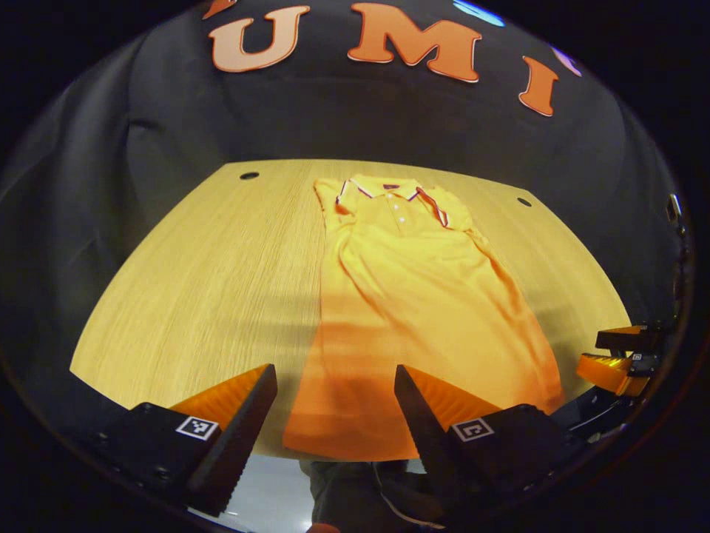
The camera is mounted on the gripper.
depth at pixel (195, 423) - 6 centimetres.
d(the wooden table seen at (210, 274), the shirt seen at (413, 296)) - 28 centimetres.
viewer distance to the shirt seen at (413, 296) - 29 centimetres.
the wooden table seen at (210, 274) depth estimate - 29 centimetres.
more remote of pixel (276, 108) and pixel (358, 275) - Pixel (276, 108).
camera depth of pixel (271, 141) - 62 centimetres.
